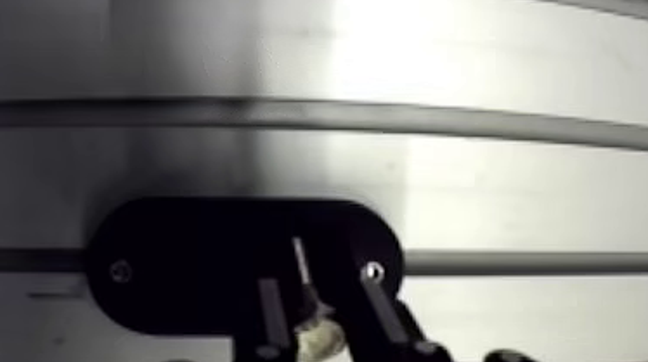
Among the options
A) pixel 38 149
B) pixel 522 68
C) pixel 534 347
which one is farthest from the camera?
pixel 534 347

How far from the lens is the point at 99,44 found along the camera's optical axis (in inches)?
7.76

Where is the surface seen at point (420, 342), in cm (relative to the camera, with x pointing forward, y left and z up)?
(15.1, -2.3, -3.7)

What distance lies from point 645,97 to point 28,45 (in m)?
0.222

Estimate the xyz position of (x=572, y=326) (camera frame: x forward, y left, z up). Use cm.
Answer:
(25.0, -10.2, -5.5)

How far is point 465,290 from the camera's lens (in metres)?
0.238

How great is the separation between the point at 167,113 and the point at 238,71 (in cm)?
2.7

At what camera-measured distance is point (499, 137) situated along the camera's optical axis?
0.757 feet

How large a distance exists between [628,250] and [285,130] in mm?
146

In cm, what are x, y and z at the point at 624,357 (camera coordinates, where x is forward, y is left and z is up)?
(25.9, -13.2, -7.1)

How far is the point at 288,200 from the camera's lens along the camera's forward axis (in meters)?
0.215

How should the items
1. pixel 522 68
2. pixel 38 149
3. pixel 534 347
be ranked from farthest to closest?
pixel 534 347 > pixel 522 68 > pixel 38 149

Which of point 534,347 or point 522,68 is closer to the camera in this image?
point 522,68

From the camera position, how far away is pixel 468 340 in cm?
24.3

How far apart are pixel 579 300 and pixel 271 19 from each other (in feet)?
0.520

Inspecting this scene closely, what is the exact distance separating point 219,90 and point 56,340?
10.3cm

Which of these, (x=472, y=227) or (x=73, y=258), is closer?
(x=73, y=258)

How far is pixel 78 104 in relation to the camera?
0.670 ft

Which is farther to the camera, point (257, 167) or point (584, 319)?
point (584, 319)

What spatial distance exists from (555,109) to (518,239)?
4.9cm

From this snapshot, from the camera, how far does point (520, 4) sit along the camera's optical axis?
220mm

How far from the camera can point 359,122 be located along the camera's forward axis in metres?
0.223

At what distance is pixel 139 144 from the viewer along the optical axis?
20.6cm
